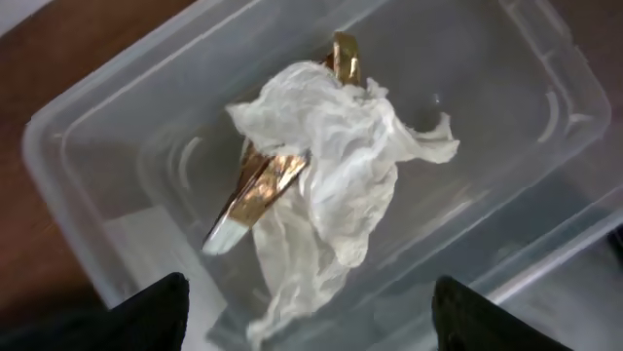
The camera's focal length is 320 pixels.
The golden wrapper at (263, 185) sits 11.4 centimeters from the gripper's fingertips.
